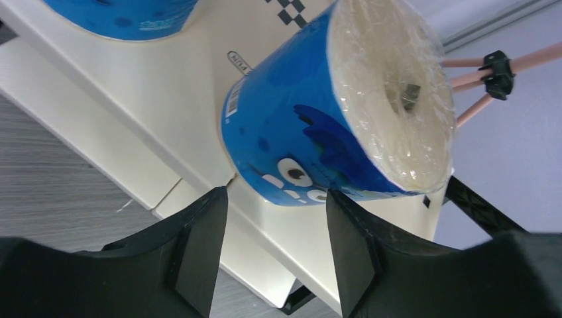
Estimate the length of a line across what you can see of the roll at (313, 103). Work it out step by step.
Actual size ≈ 13.0 cm
Edges: (223, 113), (451, 90)
Size in the image = sqrt((451 - 223)^2 + (113 - 90)^2) = 229 px
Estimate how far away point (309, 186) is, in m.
0.155
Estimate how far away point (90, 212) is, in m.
0.335
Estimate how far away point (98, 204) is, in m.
0.341
